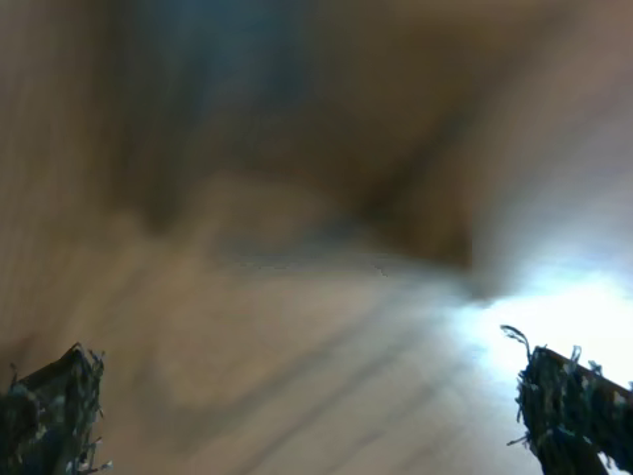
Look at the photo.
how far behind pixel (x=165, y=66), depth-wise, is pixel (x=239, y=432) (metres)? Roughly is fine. It's 0.04 metres deeper.
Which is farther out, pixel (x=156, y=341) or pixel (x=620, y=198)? Pixel (x=156, y=341), I'd say.
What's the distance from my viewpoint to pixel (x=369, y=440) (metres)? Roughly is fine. 0.14 metres, roughly.
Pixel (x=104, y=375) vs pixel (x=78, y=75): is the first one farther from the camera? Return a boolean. True
